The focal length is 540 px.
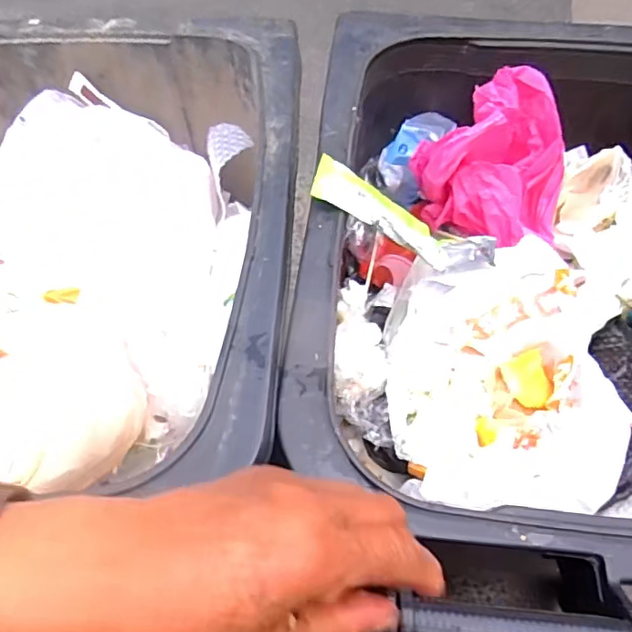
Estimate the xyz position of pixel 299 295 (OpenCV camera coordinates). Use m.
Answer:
(-0.015, -0.018, 0.472)

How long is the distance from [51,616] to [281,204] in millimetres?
390

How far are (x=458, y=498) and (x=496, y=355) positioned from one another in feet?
0.54

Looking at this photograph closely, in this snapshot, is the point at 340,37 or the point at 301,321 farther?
the point at 340,37

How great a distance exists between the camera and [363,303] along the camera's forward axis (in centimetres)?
64.6

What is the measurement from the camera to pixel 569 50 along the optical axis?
64.6 cm

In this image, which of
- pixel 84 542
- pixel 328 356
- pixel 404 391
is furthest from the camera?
pixel 404 391

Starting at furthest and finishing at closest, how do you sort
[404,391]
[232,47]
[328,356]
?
[232,47] → [404,391] → [328,356]

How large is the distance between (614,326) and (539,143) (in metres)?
0.22

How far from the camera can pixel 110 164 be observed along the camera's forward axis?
0.68 m

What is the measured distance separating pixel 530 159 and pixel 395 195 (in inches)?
7.59

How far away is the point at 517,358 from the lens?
55.3 cm

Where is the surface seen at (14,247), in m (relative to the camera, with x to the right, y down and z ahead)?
(-0.433, -0.097, 0.786)

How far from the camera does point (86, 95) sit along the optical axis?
709mm

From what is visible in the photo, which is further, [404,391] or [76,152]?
[76,152]

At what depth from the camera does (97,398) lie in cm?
48.8

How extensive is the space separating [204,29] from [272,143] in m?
0.23

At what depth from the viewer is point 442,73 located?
2.251 ft

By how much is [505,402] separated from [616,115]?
0.42m

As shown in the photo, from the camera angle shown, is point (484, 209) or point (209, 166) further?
point (209, 166)

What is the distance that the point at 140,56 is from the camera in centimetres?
68.3

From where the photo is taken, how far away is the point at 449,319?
1.893ft

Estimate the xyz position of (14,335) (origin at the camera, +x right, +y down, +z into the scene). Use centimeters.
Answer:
(-26.3, 1.7, 47.7)
